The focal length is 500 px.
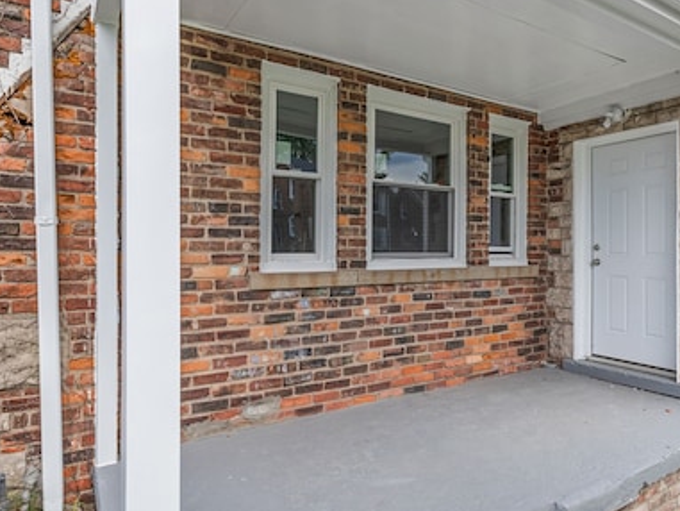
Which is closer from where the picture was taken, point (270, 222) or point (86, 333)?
point (86, 333)

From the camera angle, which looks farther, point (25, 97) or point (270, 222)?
point (270, 222)

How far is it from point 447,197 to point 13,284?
9.51 ft

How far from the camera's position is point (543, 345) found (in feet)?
14.9

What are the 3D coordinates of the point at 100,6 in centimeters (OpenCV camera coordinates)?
(-106, -115, 252)

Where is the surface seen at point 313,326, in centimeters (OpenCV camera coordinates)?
(-15, 48, 352)

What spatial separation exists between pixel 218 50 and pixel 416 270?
6.58 feet

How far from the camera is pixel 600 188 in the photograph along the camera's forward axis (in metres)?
4.25

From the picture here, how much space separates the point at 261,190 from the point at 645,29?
2470mm

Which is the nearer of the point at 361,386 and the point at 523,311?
the point at 361,386

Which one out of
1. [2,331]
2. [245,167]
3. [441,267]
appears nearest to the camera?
[2,331]

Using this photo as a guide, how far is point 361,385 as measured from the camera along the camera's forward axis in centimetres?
369

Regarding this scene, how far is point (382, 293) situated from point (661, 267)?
90.4 inches

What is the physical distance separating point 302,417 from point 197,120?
79.1 inches

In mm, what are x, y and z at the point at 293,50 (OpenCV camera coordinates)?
(-278, -1374, 3454)

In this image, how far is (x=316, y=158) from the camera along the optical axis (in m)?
3.64

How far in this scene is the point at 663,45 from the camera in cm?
284

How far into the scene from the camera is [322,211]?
3645 mm

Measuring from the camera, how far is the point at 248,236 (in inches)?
131

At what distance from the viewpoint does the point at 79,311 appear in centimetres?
272

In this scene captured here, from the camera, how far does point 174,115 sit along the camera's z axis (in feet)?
4.76

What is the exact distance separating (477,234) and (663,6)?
2.18 m

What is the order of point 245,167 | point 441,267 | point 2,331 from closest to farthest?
point 2,331 → point 245,167 → point 441,267
